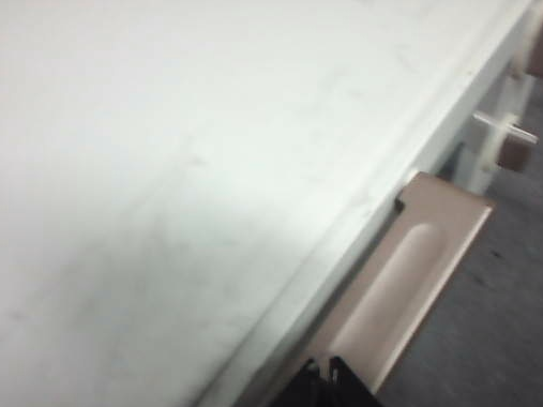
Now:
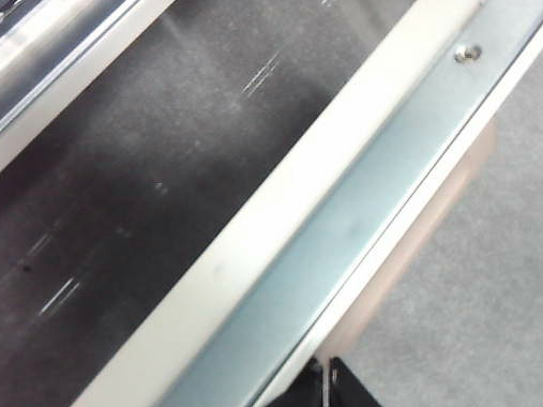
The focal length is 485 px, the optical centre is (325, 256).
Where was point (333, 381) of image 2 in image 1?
on the gripper
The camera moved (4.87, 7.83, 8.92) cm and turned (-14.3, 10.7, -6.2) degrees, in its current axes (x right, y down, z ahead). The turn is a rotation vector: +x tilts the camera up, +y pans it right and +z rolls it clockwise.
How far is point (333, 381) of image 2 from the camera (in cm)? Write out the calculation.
In image 1: it moves with the camera, so can't triangulate
Depth by eye ≈ 10.6 cm
